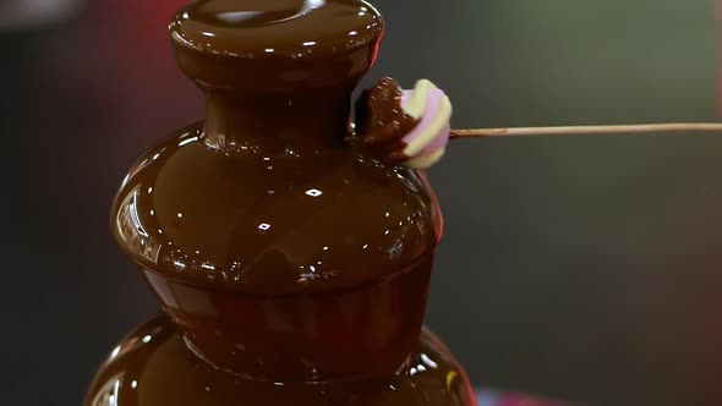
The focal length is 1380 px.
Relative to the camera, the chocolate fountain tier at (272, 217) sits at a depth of 20.2 in.
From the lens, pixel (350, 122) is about 22.1 in away.
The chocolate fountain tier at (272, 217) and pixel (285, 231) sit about 0.3 in from each other.
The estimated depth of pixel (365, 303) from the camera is 20.9 in.
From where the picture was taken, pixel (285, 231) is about 20.1 in away.
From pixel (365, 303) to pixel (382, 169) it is 2.1 in.
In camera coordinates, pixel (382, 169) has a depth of 21.3 in.
